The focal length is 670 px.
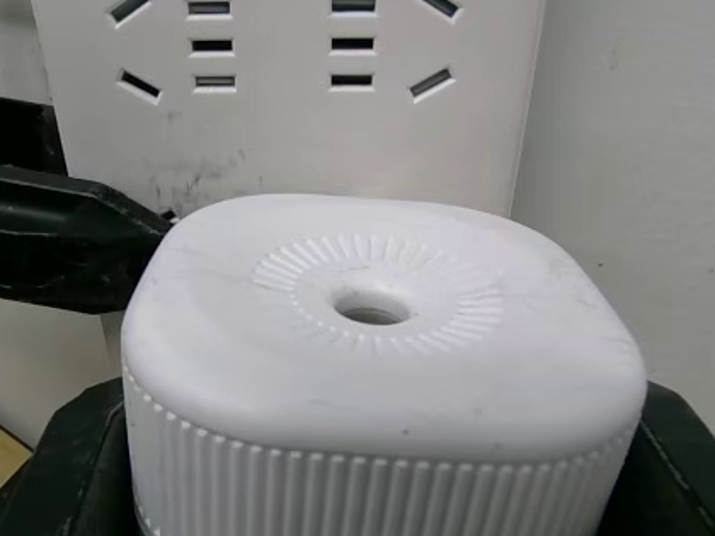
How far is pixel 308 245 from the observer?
0.09 m

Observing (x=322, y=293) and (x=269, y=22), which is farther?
(x=269, y=22)

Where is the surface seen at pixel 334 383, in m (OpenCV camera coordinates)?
(-0.002, 0.011, 0.061)

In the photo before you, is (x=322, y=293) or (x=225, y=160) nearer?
(x=322, y=293)

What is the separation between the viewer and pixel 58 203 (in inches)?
4.55

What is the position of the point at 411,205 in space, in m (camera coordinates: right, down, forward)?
(0.008, -0.010, 0.105)

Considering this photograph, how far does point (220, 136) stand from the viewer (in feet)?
0.40

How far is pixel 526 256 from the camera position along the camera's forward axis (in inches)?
3.62

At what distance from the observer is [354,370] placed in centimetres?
6.4

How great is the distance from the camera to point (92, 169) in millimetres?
127

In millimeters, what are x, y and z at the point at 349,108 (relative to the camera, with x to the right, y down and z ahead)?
(-2, -28, 121)

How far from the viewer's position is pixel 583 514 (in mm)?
68

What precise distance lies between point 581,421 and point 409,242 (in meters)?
0.04

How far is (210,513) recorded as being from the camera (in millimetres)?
62

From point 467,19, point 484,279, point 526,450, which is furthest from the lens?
point 467,19

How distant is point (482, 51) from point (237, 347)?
72 millimetres

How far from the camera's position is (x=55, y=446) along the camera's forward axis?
68mm

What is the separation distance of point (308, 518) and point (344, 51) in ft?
0.27

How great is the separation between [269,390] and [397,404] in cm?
1.2

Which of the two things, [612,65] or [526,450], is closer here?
[526,450]

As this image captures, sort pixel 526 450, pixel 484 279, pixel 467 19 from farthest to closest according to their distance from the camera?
pixel 467 19, pixel 484 279, pixel 526 450

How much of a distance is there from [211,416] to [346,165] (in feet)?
0.24

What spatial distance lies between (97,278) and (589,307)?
0.09m
